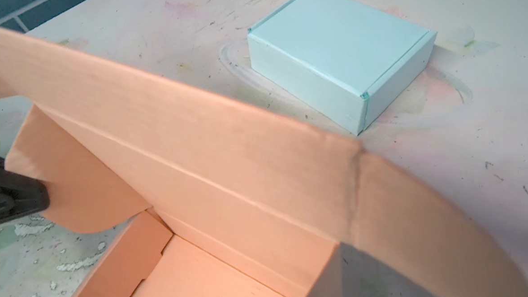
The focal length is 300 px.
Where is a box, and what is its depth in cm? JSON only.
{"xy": [331, 48], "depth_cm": 28.4}
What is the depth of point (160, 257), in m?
0.24
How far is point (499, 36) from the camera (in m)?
0.33
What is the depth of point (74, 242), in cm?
25.7
